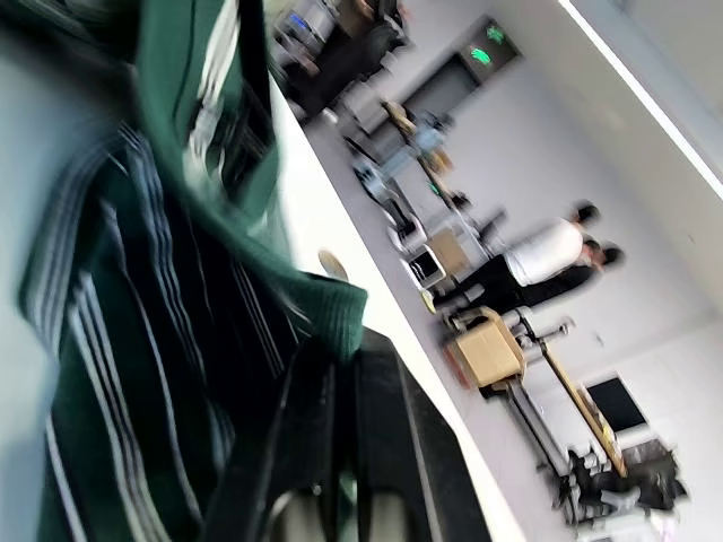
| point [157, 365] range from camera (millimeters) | 126 |
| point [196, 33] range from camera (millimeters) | 145 |
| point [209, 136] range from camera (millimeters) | 175 |
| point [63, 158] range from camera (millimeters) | 164 |
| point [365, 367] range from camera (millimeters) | 67 |
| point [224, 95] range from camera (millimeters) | 179 |
